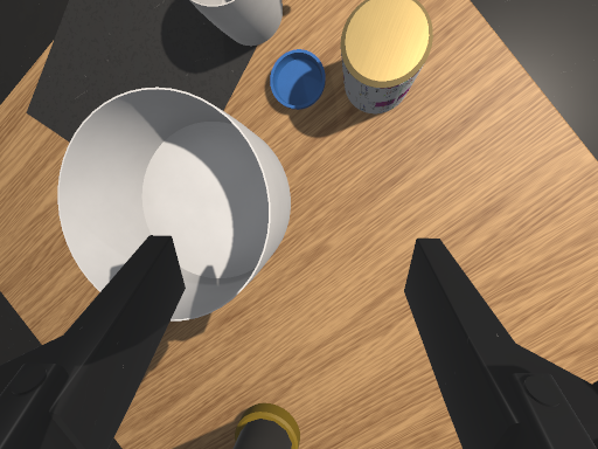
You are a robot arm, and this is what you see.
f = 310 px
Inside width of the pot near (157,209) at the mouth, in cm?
~21.8 cm
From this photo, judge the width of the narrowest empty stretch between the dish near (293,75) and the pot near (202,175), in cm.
~4.7 cm
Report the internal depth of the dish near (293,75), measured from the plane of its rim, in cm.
~1.4 cm
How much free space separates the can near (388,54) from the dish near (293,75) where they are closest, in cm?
~2.1 cm
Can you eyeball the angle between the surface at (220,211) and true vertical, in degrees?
~90 degrees
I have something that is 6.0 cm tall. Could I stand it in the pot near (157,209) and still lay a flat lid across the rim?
yes
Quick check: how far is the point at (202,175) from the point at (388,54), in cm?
~26.3 cm
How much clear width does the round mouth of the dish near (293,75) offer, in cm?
~5.8 cm
